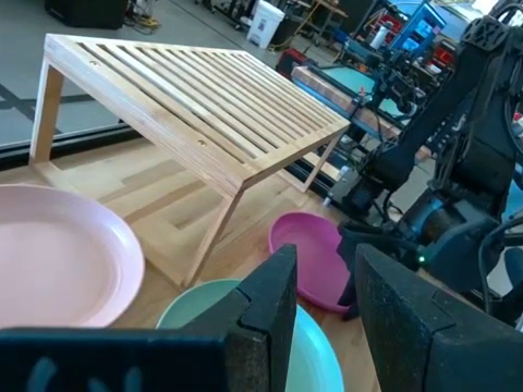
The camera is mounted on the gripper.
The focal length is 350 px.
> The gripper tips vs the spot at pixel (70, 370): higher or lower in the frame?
higher
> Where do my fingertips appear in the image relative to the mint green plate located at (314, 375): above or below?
above
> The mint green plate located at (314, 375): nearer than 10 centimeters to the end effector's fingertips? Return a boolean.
false
